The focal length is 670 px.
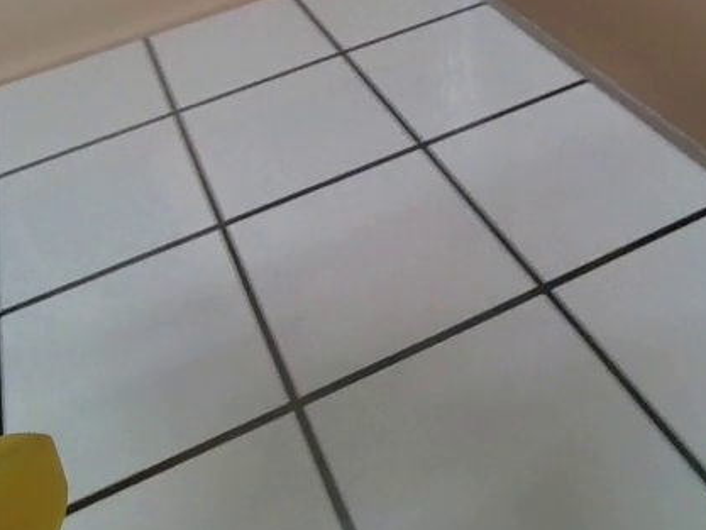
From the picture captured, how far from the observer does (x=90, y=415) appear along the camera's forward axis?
244 millimetres

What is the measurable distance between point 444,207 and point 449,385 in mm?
86

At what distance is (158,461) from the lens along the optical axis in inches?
8.97

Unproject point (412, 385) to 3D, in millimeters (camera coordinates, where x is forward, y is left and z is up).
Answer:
(231, -20, -41)

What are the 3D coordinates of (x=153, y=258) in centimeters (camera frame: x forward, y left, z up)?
(29.2, 8.6, 0.3)

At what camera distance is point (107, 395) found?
0.25m

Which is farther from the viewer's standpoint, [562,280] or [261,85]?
[261,85]

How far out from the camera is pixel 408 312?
0.827 ft

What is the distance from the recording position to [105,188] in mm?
330

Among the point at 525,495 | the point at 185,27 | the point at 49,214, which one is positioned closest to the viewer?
the point at 525,495

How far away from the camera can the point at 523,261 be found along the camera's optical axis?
0.851 ft

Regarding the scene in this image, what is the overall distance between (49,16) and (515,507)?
1.346ft

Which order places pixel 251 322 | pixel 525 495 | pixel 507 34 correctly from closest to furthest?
pixel 525 495, pixel 251 322, pixel 507 34

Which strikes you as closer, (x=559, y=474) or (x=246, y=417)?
(x=559, y=474)

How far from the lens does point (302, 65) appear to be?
0.38m

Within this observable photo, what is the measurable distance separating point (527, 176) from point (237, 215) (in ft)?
0.43

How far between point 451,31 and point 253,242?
7.24 inches

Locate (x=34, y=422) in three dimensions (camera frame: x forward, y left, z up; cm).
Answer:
(24.6, 11.4, -5.6)

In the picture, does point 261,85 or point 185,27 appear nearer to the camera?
point 261,85

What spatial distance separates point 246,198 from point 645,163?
179 millimetres

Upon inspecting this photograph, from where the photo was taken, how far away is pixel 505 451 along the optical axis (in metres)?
0.21

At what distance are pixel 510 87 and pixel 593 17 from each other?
0.09 meters

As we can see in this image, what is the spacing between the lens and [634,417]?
211mm
